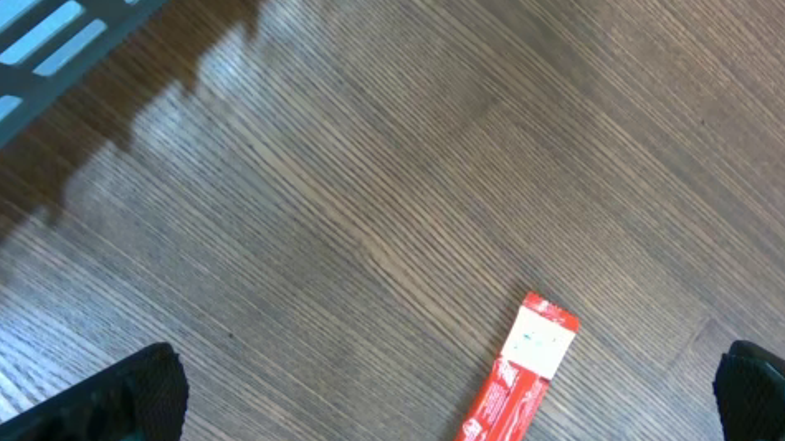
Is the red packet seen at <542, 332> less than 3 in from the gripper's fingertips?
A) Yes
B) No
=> B
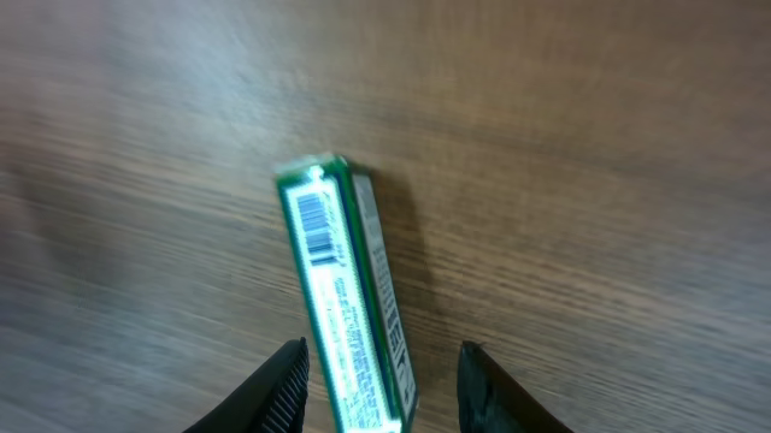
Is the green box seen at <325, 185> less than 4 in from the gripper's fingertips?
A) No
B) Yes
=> B
